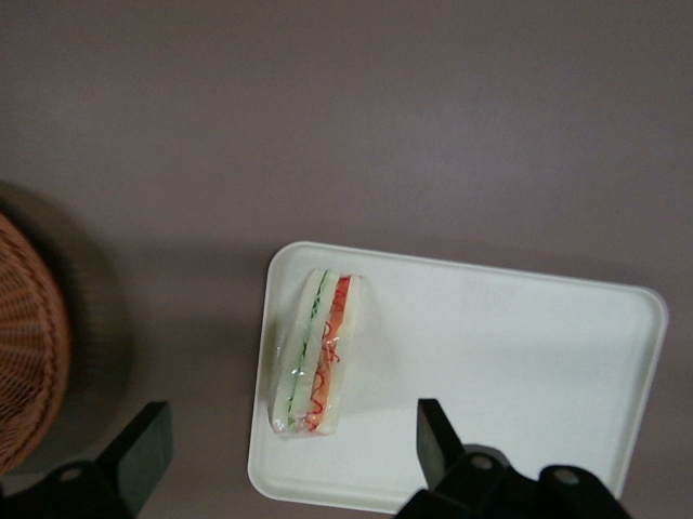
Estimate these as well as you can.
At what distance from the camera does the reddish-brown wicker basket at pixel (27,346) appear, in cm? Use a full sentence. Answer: Along the camera's viewing axis, the reddish-brown wicker basket at pixel (27,346) is 38.5 centimeters out.
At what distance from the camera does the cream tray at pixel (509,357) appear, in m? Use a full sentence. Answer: Seen from the camera, the cream tray at pixel (509,357) lies at a depth of 0.405 meters.
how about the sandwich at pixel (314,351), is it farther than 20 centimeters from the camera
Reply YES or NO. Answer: YES
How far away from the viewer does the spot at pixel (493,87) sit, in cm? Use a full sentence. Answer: The spot at pixel (493,87) is at a depth of 37.6 centimeters.
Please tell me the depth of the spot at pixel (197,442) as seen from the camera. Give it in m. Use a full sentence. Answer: From the viewpoint of this photo, the spot at pixel (197,442) is 0.417 meters away.
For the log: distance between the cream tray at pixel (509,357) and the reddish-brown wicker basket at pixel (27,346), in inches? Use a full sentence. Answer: Between the cream tray at pixel (509,357) and the reddish-brown wicker basket at pixel (27,346), the distance is 17.8 inches.
